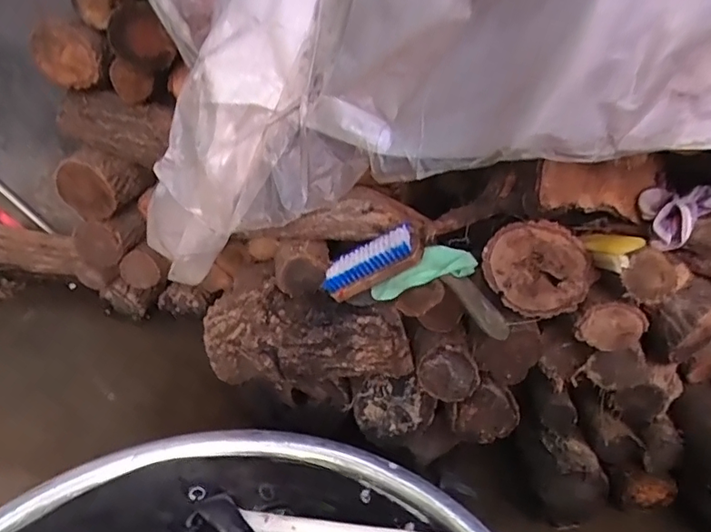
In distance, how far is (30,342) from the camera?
1253 mm

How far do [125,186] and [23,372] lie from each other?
37.5 cm

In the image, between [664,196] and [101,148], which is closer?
[664,196]

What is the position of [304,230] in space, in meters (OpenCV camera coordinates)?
(-0.066, -0.047, 0.691)

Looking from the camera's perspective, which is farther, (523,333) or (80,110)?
(80,110)

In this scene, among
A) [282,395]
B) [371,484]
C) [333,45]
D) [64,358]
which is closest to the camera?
[333,45]

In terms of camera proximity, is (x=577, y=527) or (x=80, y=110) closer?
(x=577, y=527)

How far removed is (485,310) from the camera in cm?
69.5

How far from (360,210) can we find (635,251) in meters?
0.333

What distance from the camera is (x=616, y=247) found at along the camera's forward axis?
0.641 metres

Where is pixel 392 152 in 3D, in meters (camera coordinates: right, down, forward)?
(0.040, -0.121, 0.565)

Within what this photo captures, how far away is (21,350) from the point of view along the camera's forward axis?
49.00 inches

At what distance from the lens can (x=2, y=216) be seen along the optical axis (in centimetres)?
131.8

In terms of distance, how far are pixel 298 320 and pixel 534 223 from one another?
1.075 ft

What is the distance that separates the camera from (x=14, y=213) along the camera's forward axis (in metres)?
1.321

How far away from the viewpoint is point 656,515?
2.549 ft

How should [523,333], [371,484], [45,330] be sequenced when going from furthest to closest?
[45,330], [523,333], [371,484]

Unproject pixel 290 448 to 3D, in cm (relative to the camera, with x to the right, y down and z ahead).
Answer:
(-8.2, 23.0, 66.5)

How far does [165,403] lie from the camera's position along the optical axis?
102.1 cm

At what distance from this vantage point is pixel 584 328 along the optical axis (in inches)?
27.36

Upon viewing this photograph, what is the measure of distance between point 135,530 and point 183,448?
0.328 ft

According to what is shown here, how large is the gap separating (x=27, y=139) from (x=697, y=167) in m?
1.327

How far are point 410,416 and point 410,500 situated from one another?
0.174 m
